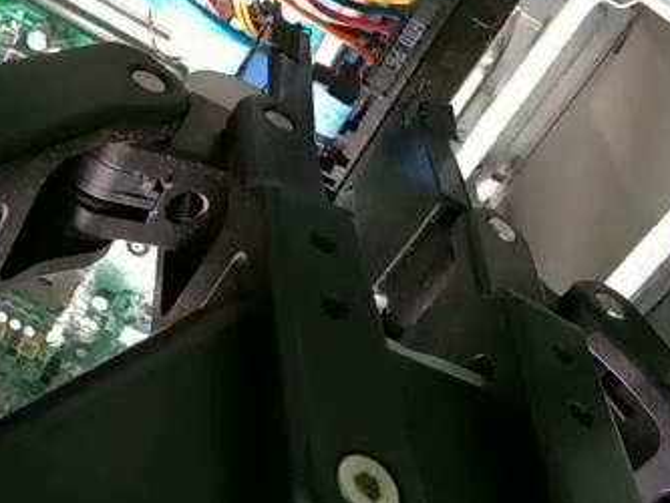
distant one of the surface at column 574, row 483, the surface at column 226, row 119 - the surface at column 226, row 119
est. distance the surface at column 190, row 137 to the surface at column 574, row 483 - 2.5 inches
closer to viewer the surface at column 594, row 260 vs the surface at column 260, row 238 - the surface at column 260, row 238
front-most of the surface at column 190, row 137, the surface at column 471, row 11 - the surface at column 190, row 137
